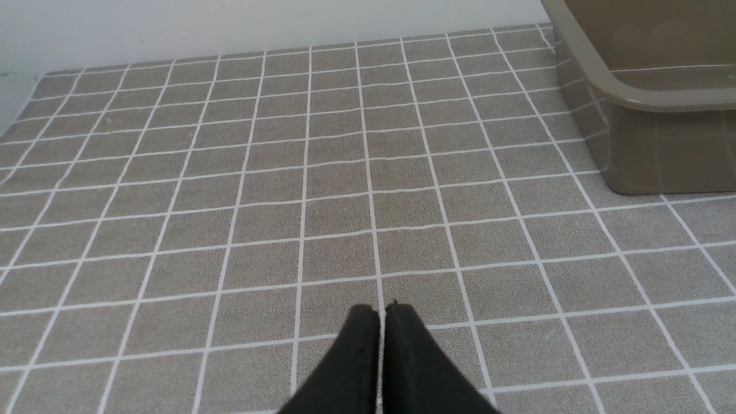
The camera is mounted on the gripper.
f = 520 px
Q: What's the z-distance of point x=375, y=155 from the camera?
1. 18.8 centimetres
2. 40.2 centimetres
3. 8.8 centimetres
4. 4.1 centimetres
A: 2.
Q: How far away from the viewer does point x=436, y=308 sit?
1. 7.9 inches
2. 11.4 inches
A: 2.
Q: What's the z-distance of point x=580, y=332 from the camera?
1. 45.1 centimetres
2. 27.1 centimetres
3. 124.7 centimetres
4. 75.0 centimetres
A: 2.
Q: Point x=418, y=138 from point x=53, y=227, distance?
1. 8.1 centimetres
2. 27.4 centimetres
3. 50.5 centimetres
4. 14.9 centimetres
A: 2.
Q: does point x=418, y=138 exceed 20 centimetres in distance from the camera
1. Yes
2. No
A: 1.
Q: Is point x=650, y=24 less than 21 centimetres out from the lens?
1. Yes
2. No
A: 2.
